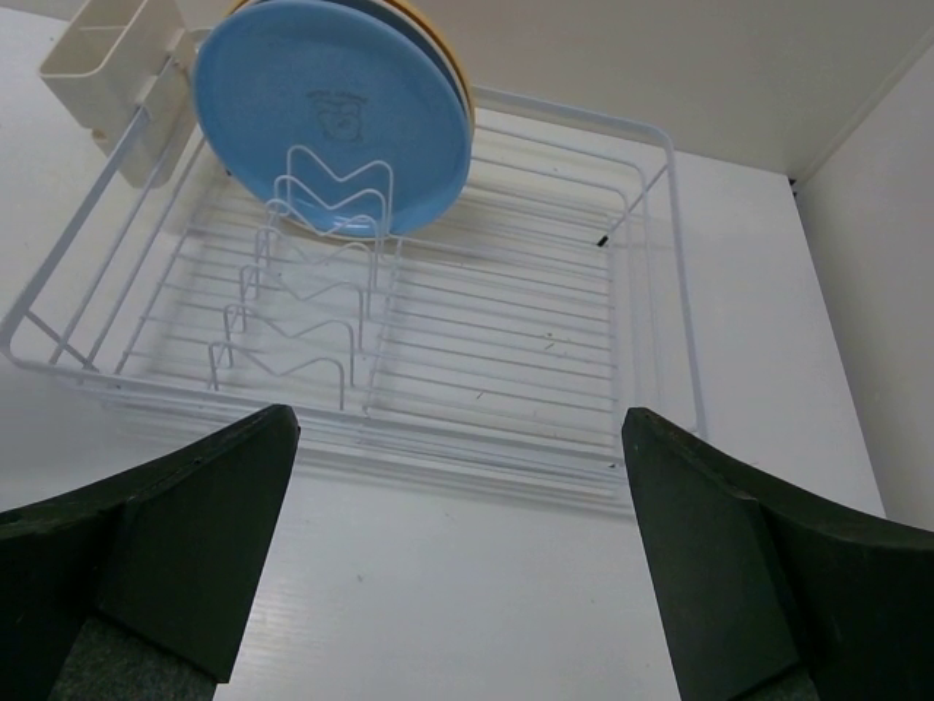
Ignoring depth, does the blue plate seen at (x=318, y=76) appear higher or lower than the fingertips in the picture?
In the picture, the blue plate seen at (x=318, y=76) appears higher than the fingertips.
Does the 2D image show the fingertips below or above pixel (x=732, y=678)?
In the 2D image, the fingertips are above pixel (x=732, y=678).
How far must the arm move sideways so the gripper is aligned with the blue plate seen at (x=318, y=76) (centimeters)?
From here, 10.7cm to the left.
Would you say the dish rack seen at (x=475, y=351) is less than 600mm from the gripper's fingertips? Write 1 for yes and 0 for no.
1
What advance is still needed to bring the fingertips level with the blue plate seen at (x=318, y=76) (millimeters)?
313mm along the approach axis.
